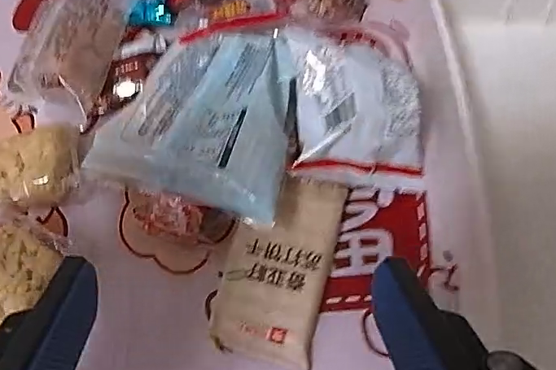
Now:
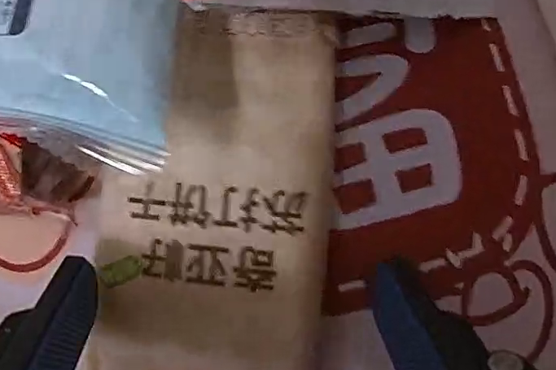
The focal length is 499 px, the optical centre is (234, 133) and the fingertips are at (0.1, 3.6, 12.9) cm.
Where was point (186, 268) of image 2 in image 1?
[267, 277]
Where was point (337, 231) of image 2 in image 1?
[330, 276]
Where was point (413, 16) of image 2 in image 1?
[383, 189]
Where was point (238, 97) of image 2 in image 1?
[297, 209]
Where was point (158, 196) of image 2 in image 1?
[259, 245]
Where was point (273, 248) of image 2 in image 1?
[305, 274]
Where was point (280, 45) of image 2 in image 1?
[321, 192]
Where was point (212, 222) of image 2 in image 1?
[281, 260]
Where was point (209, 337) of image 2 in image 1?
[271, 308]
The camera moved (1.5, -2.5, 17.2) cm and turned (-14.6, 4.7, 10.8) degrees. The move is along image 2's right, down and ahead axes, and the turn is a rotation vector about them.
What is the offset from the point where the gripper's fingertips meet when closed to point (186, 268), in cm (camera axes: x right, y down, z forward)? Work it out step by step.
In image 1: (267, 277)
Lens distortion: small
Corrected for the turn = (267, 277) rotated by (14.6, -4.7, -10.8) degrees = (239, 142)
Shift in y = 142 - 268 = -126 px
Pixels from centre = 142 - 133 = 9 px
Depth = (focal length × move down - pixels from centre × move ahead) / shift = (499 × (-2.5) - 9 × 17.2) / (-126) = (-1247.5 - 154.8) / (-126) = -1402.3 / (-126) = 11.1 cm
Right of the camera = (x - centre x) × depth / focal length = (186 - 234) × 11.1 / 499 = -1.1 cm
Down from the camera = (y - centre y) × depth / focal length = (268 - 133) × 11.1 / 499 = 3.0 cm
From the fingertips = (right, down, depth) - fingertips = (-1.1, 3.0, 11.1) - (0.1, 3.6, 12.9) = (-1.2, -0.6, -1.8) cm
Is that point where the fingertips would close? yes
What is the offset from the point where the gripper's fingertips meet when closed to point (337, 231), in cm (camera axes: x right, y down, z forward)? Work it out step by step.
In image 1: (330, 276)
Lens distortion: too large to triangulate
Depth ≈ 12.7 cm
Right of the camera = (x - centre x) × depth / focal length = (337 - 234) × 12.7 / 499 = 2.6 cm
Down from the camera = (y - centre y) × depth / focal length = (231 - 133) × 12.7 / 499 = 2.5 cm
From the fingertips = (right, down, depth) - fingertips = (2.6, 2.5, 12.7) - (0.1, 3.6, 12.9) = (2.5, -1.1, -0.2) cm
Is that point where the fingertips would close? maybe
